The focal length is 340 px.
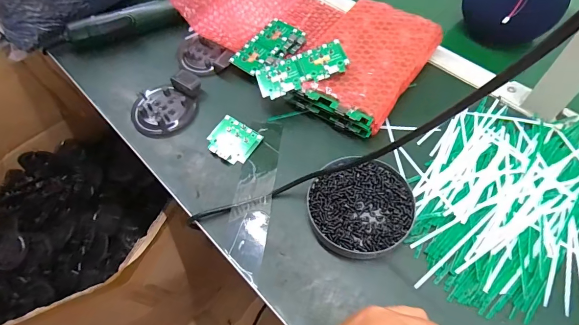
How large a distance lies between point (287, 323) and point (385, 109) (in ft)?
0.870

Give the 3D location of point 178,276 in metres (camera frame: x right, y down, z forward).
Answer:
(-0.202, 0.207, 0.619)

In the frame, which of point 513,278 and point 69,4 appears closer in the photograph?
point 513,278

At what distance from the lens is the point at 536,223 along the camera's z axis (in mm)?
357

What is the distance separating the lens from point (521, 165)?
394 millimetres

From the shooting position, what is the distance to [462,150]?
1.359 feet

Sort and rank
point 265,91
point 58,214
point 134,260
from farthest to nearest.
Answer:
point 58,214 > point 134,260 > point 265,91

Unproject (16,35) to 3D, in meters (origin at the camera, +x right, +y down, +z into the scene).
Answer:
(-0.453, -0.211, 0.569)

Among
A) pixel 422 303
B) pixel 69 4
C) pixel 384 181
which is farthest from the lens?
pixel 69 4

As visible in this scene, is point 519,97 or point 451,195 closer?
point 451,195

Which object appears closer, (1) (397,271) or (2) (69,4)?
(1) (397,271)

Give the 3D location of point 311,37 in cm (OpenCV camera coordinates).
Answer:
(3.5, -19.9, 54.3)

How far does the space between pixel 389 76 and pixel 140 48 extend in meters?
0.392

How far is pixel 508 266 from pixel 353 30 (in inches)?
13.56

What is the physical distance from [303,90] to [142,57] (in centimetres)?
29.3

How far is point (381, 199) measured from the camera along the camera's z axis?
37.1 cm

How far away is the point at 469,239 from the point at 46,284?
936 millimetres

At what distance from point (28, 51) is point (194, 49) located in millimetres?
294

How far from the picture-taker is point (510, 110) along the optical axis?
0.445m

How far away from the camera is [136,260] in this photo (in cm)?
48.5

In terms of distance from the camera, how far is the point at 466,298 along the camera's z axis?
1.072 ft

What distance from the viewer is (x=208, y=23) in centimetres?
52.2

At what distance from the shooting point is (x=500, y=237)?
350 mm
